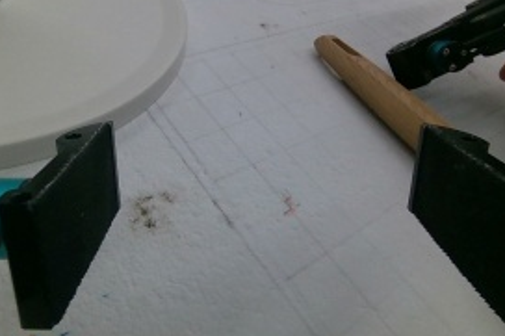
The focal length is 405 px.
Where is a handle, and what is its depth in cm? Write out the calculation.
Pixel: (376, 91)
Edges: (361, 101), (387, 75)
Span in the image = √((387 − 361)² + (101 − 75)²) = 37 px
True span ≈ 1.9 cm
Distance from the camera = focal length × true span ÷ span in the image = 405 × 1.9 ÷ 37 = 20.8 cm
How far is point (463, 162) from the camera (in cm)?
8.2
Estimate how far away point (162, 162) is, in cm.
16.8
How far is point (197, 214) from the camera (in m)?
0.155
